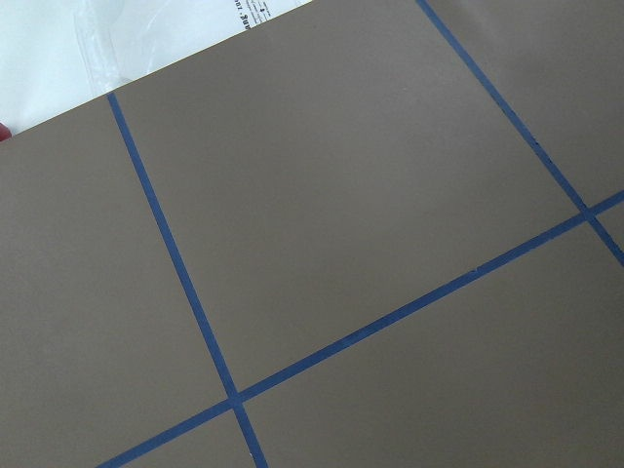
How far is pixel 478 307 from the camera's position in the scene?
0.445m

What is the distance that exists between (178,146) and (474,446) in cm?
43.8

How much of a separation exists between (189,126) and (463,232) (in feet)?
1.099

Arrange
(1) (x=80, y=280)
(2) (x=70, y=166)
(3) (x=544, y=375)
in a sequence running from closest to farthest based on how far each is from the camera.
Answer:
(3) (x=544, y=375), (1) (x=80, y=280), (2) (x=70, y=166)

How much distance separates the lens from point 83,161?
0.534 m

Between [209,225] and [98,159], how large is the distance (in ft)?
0.537

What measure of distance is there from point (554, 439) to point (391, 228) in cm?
24.3

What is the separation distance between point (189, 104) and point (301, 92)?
13.6 cm

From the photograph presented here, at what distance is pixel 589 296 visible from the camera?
1.444ft

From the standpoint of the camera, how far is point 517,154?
0.495 meters

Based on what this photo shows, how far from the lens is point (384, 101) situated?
53.0cm

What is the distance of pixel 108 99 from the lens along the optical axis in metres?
0.560

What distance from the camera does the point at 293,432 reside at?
0.421 meters

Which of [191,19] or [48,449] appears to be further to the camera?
[191,19]

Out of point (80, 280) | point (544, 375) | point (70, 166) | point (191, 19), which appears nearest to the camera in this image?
point (544, 375)

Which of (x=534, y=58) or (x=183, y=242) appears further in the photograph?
(x=534, y=58)

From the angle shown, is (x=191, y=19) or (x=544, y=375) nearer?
(x=544, y=375)

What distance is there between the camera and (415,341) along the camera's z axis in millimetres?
439

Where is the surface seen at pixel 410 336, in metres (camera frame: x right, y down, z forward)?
(0.096, 0.097, 0.441)

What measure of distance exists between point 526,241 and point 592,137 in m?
0.147

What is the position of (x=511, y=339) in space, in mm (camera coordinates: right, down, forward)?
(190, 98, 433)

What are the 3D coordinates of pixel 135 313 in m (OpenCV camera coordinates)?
(-0.184, 0.079, 0.469)

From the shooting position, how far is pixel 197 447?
1.387 ft
